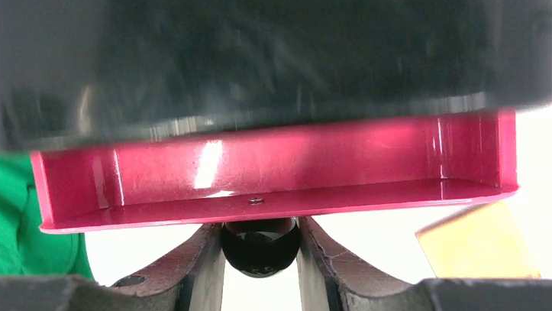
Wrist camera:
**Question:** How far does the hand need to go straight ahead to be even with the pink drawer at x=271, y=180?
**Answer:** 1.0 cm

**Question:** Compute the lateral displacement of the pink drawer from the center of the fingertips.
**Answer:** Right by 0.5 cm

